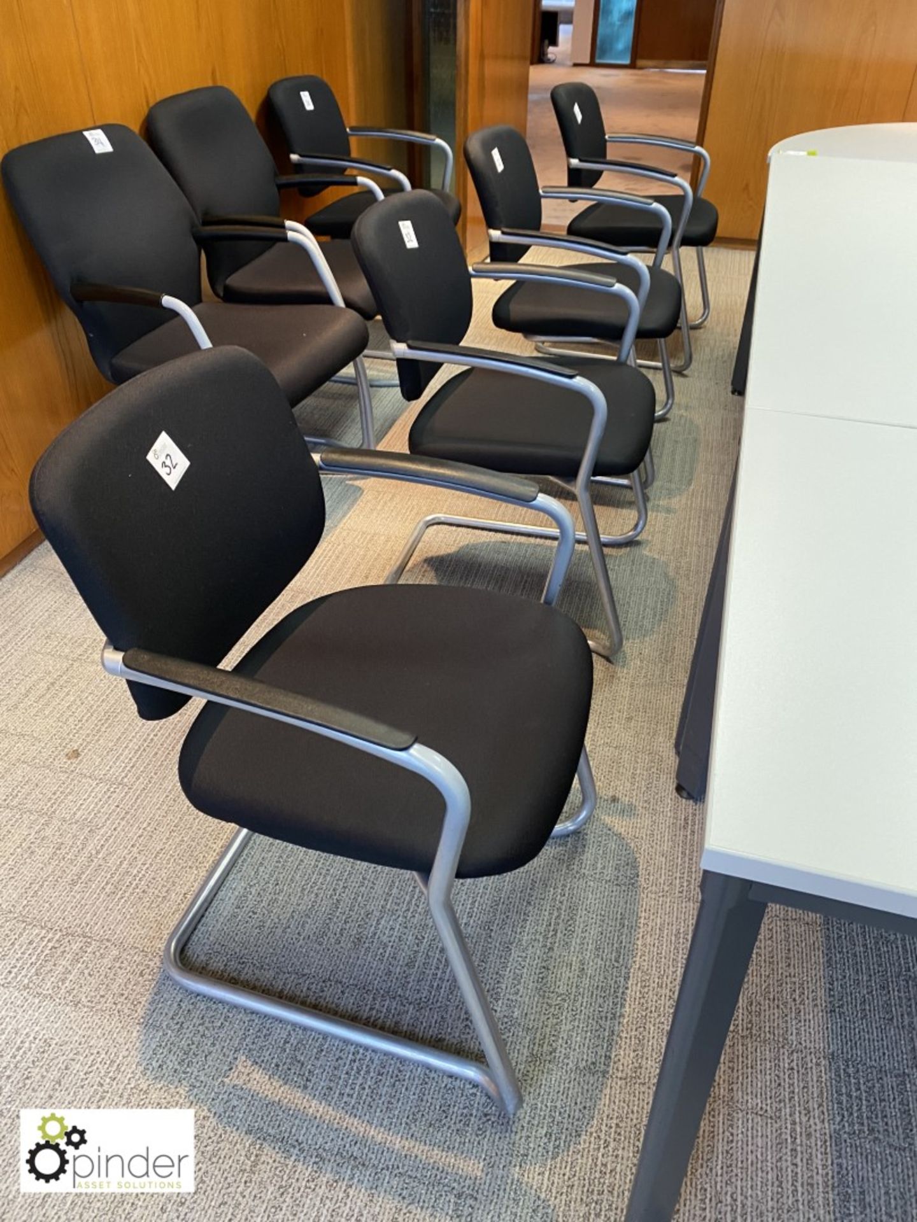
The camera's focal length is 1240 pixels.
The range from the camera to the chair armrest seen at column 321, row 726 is 111.4 cm.
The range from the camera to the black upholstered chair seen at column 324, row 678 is 138.1 cm.
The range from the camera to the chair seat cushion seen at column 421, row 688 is 136.3 cm.
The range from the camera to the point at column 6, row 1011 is 146.6 cm.
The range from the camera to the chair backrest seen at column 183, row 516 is 127.4 cm.
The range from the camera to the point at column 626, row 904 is 159.2 cm.
